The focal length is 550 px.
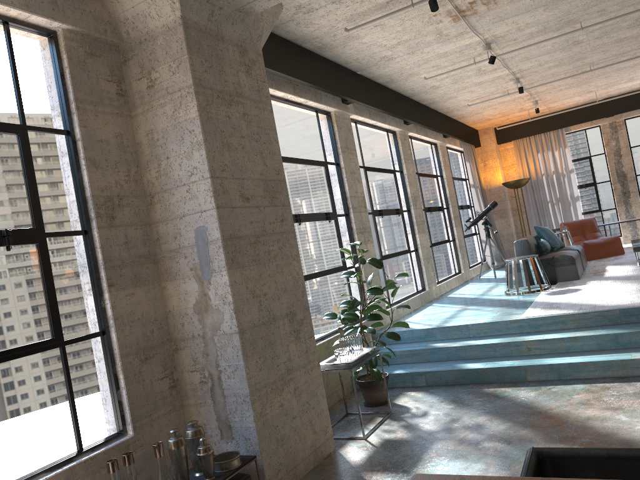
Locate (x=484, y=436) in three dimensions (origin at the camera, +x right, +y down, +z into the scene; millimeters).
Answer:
(1169, 1401, 3951)

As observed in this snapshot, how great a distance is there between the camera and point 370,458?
394cm

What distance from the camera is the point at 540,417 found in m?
4.11

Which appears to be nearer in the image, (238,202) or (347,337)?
(238,202)

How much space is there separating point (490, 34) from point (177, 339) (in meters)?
5.10

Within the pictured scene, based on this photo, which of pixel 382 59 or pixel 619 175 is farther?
pixel 619 175

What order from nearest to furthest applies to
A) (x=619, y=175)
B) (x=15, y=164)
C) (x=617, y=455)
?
1. (x=617, y=455)
2. (x=15, y=164)
3. (x=619, y=175)

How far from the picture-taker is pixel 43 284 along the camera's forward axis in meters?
3.10

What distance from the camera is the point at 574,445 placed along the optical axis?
11.6ft

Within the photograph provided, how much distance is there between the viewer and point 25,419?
9.45 ft

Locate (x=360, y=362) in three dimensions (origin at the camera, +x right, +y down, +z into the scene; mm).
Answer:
(333, 999, 4508)

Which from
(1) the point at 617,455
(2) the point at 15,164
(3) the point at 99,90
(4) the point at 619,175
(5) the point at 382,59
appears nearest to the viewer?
(1) the point at 617,455

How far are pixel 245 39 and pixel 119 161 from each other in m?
1.34

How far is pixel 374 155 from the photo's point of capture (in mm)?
7777

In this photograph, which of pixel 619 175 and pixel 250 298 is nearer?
pixel 250 298

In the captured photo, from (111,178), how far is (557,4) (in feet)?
16.6

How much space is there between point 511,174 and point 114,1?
11.3m

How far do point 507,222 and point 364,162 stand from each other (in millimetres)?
6628

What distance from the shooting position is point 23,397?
2.89 m

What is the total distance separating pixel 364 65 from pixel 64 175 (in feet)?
14.5

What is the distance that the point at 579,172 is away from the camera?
1261 centimetres

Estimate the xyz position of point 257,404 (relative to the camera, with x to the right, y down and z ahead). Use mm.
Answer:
(-400, 1049, 3531)

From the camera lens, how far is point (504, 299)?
7.33 m
